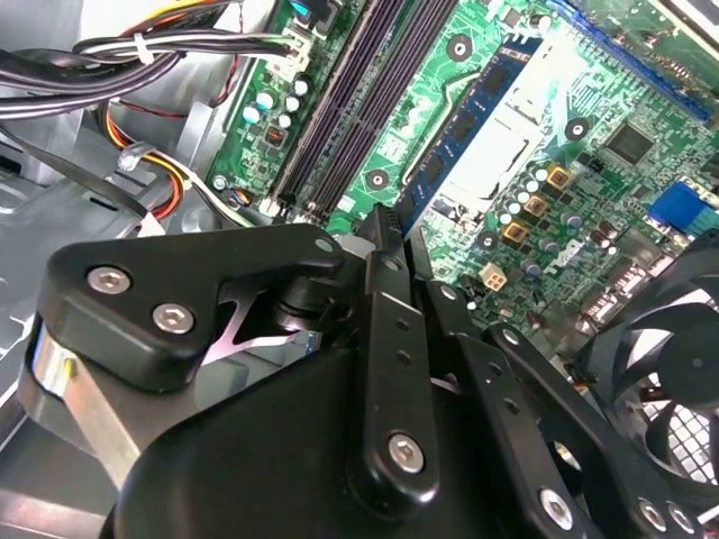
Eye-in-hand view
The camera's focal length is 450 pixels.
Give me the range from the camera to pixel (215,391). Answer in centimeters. 28.0 cm
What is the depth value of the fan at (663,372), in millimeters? 192 mm
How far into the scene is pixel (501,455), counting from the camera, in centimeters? 7.4 cm
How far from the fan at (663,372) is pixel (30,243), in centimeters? 25.4 cm
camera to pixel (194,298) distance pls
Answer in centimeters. 8.0 cm
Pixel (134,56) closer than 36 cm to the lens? yep
